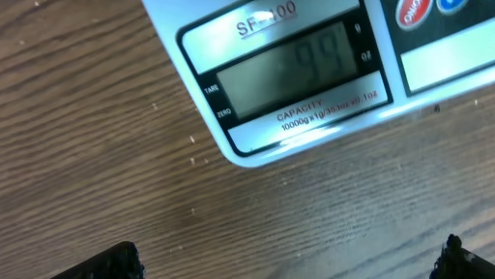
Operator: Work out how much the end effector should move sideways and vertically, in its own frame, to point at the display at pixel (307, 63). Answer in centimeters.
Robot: 0.6 right, 4.9 up
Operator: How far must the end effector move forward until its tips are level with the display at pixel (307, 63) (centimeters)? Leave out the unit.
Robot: 5.0
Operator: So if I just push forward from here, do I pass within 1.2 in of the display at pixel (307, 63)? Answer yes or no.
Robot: No
